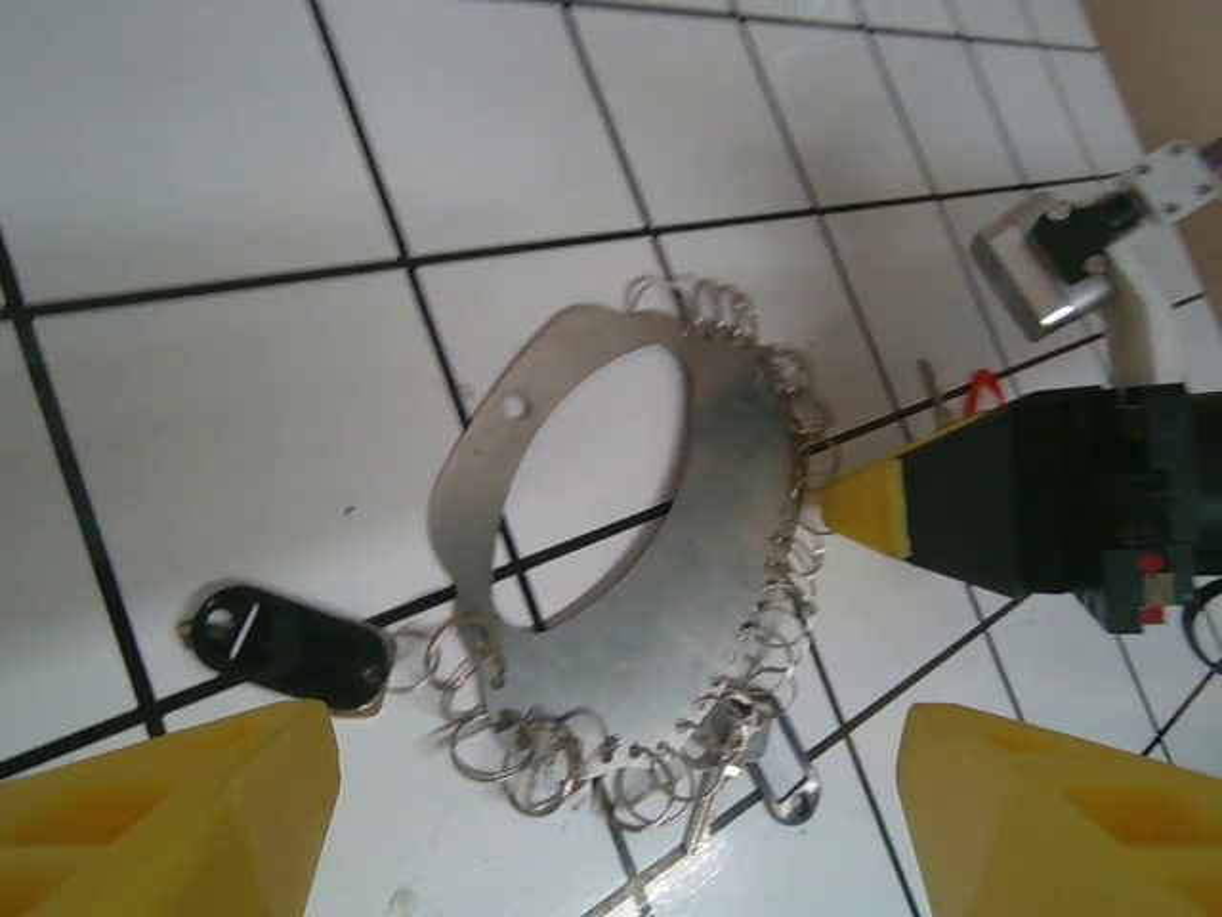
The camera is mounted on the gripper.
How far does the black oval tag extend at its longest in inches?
I'd guess 2.0 inches.

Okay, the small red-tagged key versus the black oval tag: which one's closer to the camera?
The black oval tag is nearer the lens.

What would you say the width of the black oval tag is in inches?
I'd estimate 0.9 inches.

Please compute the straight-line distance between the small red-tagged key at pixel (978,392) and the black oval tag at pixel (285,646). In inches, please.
Looks like 12.9 inches.

